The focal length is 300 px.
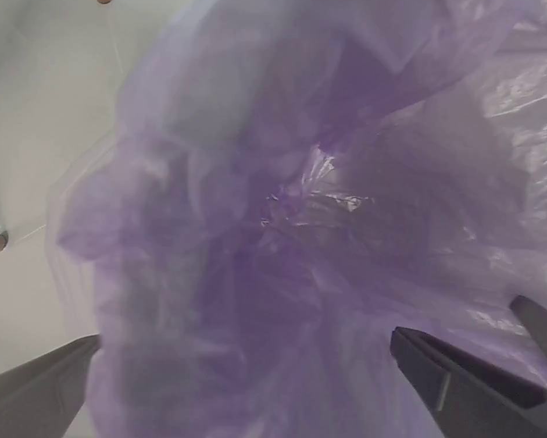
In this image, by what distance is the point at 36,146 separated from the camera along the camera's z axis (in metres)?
0.351

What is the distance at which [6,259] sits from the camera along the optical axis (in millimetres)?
351

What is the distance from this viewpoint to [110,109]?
38.1 centimetres

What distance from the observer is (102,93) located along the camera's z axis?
37.4 centimetres

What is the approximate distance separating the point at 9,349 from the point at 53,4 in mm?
559

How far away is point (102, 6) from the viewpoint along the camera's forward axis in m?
0.352

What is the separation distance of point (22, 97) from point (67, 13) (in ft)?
0.496

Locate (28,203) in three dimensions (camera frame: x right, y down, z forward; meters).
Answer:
(-0.356, -0.015, 0.356)

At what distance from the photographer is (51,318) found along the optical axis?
38.1 centimetres

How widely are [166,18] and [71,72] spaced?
0.169 m

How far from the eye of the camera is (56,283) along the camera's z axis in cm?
38.1

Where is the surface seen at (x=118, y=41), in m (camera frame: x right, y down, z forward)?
(-0.231, -0.265, 0.371)

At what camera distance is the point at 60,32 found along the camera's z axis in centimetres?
33.8

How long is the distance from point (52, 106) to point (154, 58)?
6.72 inches

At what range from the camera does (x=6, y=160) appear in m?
0.337

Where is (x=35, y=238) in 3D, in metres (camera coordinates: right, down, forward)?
(-0.348, 0.037, 0.365)

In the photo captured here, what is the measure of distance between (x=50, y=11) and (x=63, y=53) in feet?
0.269
